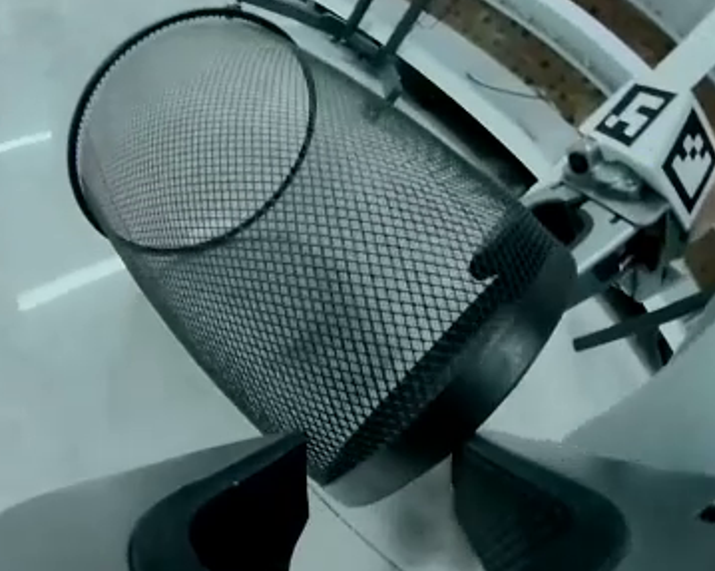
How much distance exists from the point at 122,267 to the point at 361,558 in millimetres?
362

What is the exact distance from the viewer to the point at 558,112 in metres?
1.16

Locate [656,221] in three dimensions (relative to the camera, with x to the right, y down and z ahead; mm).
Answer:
(178, -41, 130)

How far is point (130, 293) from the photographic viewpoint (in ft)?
0.85

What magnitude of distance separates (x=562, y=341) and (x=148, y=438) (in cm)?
74.7

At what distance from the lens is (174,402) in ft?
0.75

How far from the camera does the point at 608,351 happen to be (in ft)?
2.21

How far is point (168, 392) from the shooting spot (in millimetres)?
231

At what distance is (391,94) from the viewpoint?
0.71 meters

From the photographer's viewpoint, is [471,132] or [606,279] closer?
[606,279]

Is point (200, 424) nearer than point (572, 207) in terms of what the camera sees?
No

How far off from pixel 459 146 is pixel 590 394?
36.68 inches

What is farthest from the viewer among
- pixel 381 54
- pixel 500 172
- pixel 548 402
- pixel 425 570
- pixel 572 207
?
pixel 500 172

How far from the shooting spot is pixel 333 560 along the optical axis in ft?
0.67

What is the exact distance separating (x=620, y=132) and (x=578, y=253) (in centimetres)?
9.2

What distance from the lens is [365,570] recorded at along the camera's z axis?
208 millimetres

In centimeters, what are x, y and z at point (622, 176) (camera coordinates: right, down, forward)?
(17.5, -7.6, 15.2)

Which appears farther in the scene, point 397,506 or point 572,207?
point 397,506

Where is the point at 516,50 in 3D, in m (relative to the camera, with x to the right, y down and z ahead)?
(0.754, -1.172, 1.144)

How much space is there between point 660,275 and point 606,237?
77 mm

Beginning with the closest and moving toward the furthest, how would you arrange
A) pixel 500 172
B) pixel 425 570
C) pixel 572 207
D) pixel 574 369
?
pixel 572 207 → pixel 425 570 → pixel 574 369 → pixel 500 172

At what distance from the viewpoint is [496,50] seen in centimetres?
119.8

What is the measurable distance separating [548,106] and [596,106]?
0.752ft
